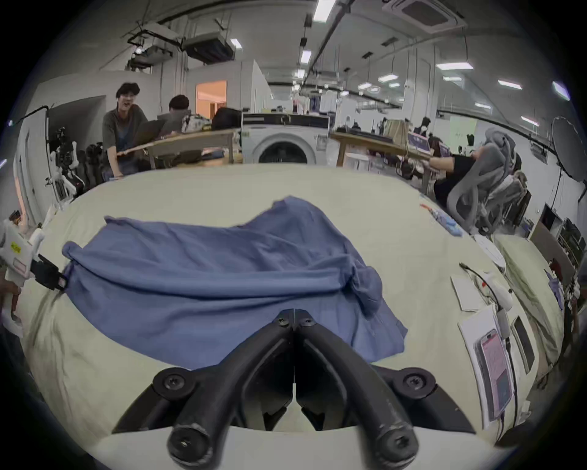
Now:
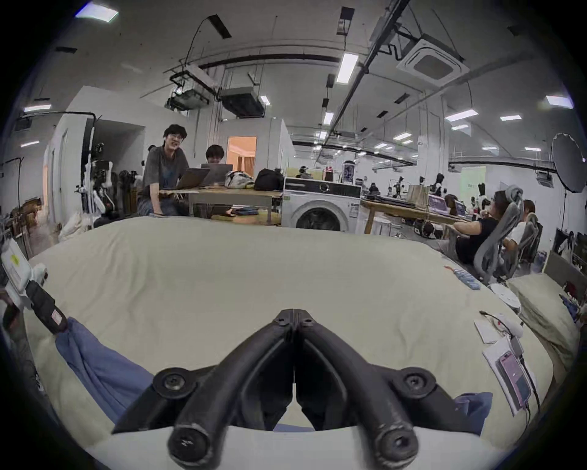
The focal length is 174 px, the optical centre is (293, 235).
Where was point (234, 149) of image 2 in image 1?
[204, 97]
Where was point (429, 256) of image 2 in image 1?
[403, 192]
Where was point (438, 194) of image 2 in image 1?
[422, 135]
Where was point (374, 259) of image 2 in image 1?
[330, 189]
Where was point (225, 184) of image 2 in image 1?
[182, 131]
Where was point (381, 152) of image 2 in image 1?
[366, 93]
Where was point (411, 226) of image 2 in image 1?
[394, 167]
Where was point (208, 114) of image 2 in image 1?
[173, 66]
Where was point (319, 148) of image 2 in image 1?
[298, 88]
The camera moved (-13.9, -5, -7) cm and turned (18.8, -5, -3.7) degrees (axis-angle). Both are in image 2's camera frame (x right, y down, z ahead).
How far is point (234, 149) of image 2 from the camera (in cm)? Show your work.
Same point in image 1: (204, 97)
Lens distortion: too large to triangulate
Depth ≈ 602.5 cm
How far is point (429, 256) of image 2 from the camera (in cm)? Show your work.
Same point in image 1: (403, 192)
Lens distortion: too large to triangulate
Depth ≈ 70.7 cm
